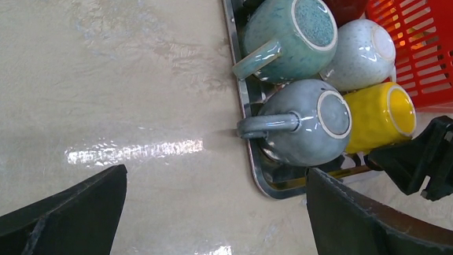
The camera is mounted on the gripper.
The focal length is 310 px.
Prompt: If the gripper's fingertips are the origin and the axes are the camera's (x right, y down, z forward), what are the handle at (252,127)'s coordinates in centimeters?
Response: 2.8, -1.9, 15.4

